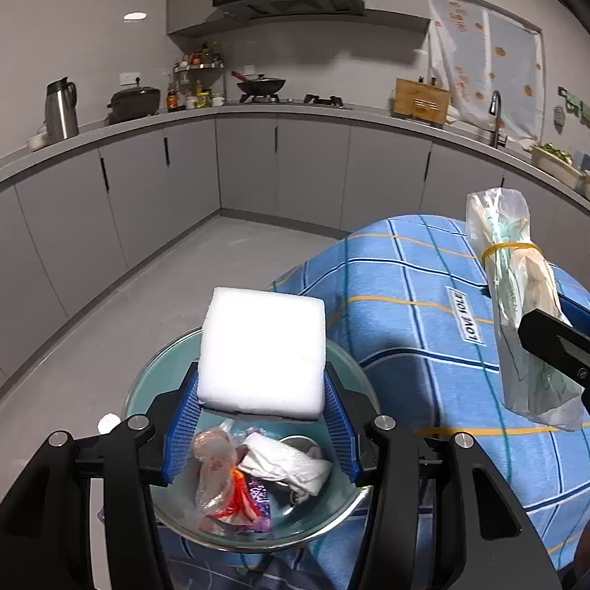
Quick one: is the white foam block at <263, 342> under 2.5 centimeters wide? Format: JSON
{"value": false}
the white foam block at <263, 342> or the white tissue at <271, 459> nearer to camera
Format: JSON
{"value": "white foam block"}
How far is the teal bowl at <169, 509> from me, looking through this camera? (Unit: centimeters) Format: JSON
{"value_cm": 16.3}
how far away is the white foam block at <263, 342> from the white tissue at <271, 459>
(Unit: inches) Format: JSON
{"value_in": 9.3}
